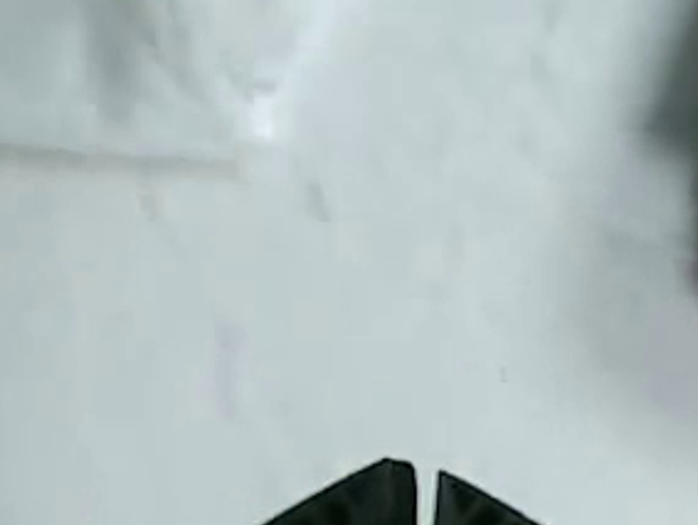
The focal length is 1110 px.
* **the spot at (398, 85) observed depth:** 27 centimetres
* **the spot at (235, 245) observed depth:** 27 centimetres
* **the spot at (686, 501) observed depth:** 26 centimetres
